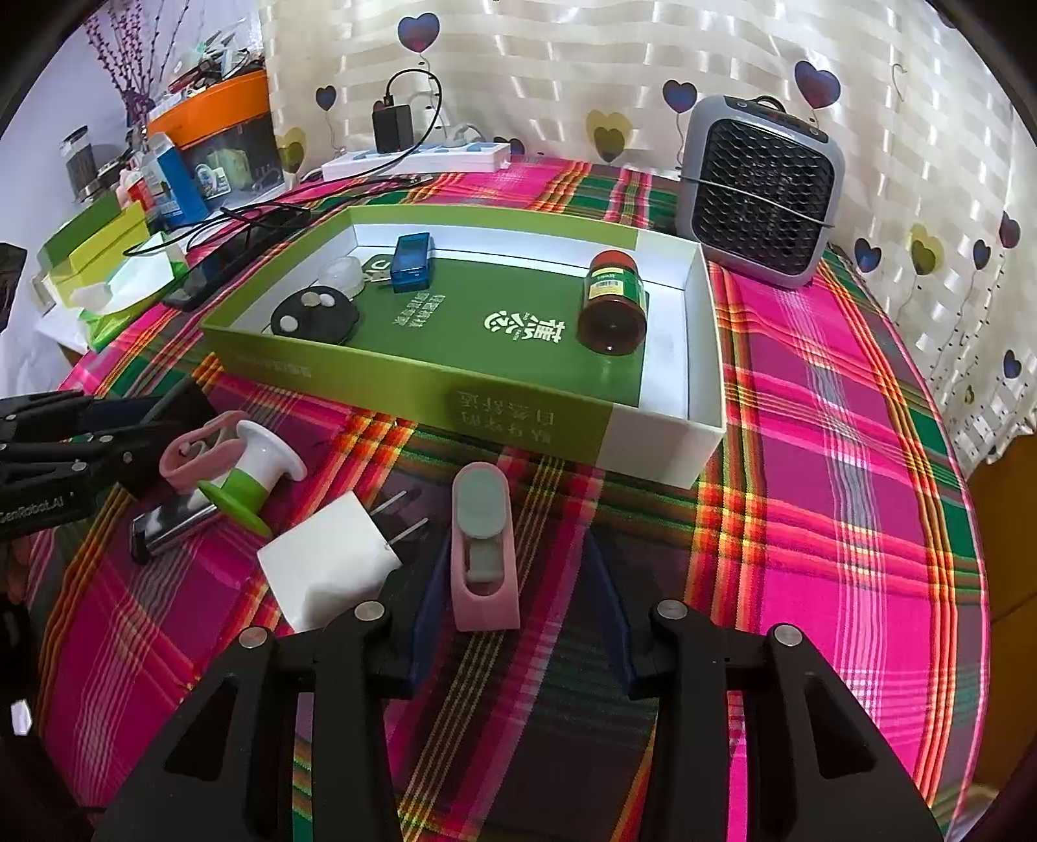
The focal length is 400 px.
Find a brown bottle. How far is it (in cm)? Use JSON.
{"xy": [613, 304], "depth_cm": 15.8}
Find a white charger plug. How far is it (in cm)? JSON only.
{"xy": [331, 560], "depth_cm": 10.3}
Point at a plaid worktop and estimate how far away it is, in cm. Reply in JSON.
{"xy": [843, 453], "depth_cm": 14.5}
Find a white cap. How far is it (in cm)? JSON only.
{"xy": [347, 273], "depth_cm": 20.4}
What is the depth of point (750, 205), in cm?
20.1
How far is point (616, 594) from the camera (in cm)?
8.3
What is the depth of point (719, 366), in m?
0.13
